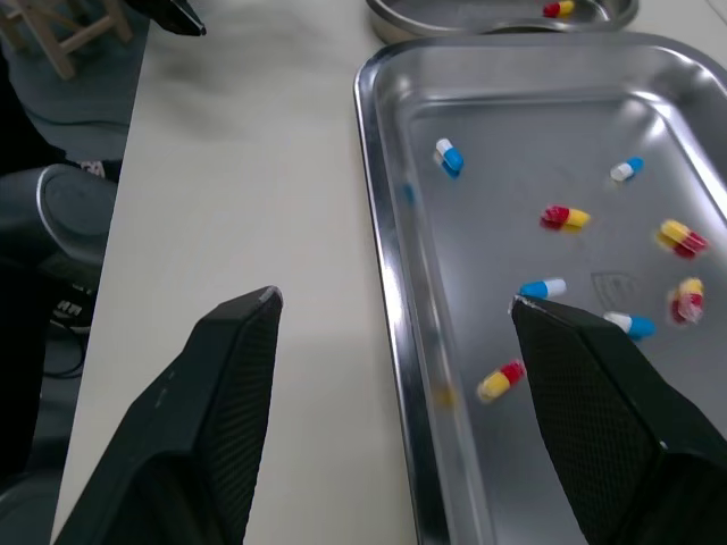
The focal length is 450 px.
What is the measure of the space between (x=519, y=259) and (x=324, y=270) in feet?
0.298

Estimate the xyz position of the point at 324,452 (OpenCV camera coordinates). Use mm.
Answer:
(-14, 63, 157)

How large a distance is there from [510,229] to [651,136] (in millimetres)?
117

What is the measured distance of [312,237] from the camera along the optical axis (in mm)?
203

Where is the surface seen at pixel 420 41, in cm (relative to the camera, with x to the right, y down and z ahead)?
(3.2, -13.2, 24.5)

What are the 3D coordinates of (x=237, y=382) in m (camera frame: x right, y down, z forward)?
(-0.019, 0.016, 0.068)

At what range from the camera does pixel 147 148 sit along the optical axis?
9.00 inches

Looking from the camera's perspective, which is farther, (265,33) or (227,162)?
(265,33)

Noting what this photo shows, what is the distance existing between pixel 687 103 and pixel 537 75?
86 mm

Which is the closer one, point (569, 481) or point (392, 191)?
point (569, 481)

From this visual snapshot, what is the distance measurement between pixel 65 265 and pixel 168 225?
21.0 centimetres

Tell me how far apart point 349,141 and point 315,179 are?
31 millimetres

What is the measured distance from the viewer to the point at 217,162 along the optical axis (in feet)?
0.735

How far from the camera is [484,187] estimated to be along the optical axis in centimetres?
22.5

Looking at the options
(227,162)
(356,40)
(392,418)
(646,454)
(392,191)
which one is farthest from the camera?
(356,40)

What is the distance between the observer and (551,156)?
238 mm

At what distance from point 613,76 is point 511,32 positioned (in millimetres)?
66

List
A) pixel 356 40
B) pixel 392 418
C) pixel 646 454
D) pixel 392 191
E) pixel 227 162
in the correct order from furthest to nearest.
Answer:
pixel 356 40 → pixel 227 162 → pixel 392 191 → pixel 392 418 → pixel 646 454

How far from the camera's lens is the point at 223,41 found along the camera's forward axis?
26.9 cm

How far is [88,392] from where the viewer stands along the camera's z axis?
0.168 meters

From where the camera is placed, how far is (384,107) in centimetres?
23.7

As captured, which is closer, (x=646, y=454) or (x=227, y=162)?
(x=646, y=454)

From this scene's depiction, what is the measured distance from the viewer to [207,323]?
7.5 cm
